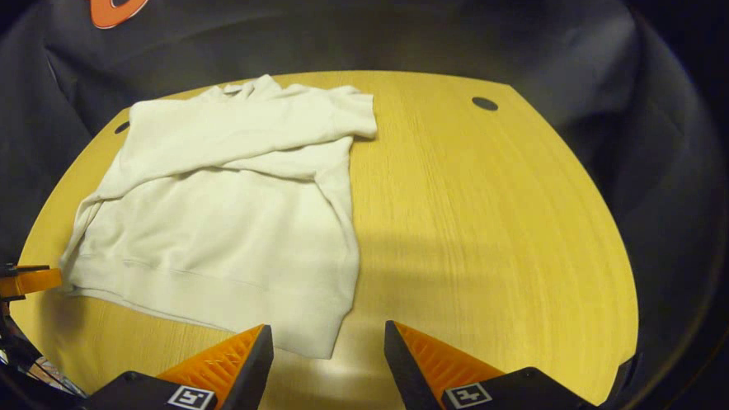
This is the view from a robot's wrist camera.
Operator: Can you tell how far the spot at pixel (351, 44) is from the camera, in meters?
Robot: 0.469
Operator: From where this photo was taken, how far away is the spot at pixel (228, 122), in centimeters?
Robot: 36.7
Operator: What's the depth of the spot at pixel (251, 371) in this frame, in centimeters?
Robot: 8.8
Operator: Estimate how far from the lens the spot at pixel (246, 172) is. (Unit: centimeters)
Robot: 29.8
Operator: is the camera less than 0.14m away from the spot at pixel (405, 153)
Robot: No
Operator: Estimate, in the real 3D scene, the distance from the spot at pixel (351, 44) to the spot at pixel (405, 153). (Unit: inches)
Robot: 13.7
